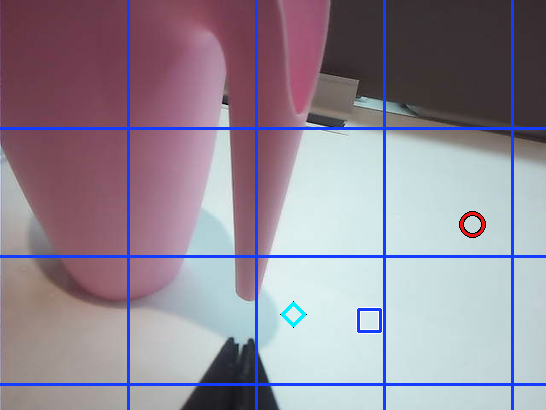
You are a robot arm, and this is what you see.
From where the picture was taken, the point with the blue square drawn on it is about 259 mm away.
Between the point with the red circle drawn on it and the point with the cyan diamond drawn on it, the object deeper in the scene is the point with the red circle drawn on it.
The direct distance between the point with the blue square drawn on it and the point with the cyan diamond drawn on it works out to 50 mm.
